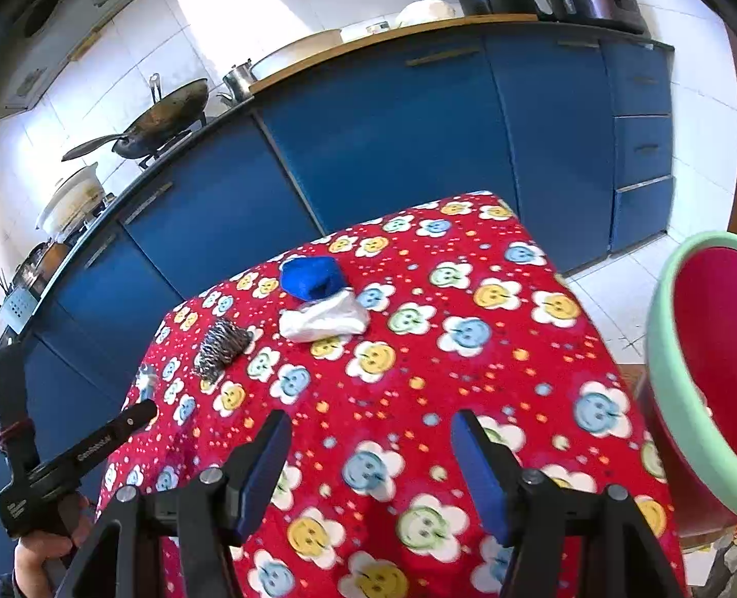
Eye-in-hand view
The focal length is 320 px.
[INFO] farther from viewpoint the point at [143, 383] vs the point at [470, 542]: The point at [143, 383].
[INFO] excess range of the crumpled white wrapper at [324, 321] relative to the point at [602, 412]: 11.8 cm.
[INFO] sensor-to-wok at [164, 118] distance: 55.5 cm.
